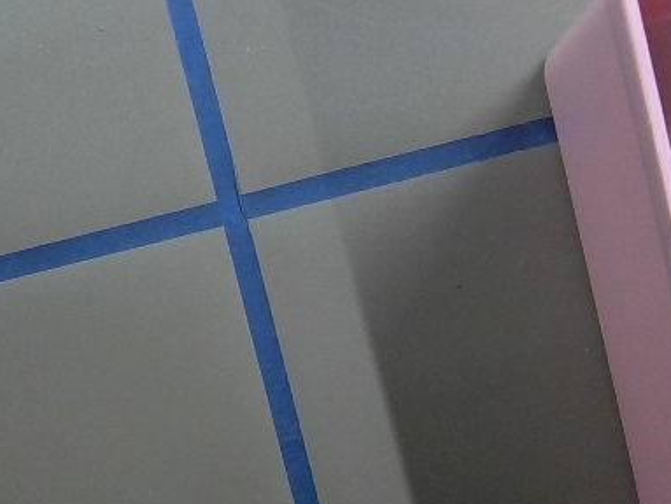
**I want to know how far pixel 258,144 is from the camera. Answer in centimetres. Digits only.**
31.7

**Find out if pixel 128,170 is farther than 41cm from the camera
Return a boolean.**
False

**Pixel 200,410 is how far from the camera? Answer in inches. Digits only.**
12.6

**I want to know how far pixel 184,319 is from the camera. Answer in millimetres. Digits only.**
318

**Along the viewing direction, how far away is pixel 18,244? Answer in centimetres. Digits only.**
31.4

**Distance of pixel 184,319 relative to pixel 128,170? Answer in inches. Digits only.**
2.4

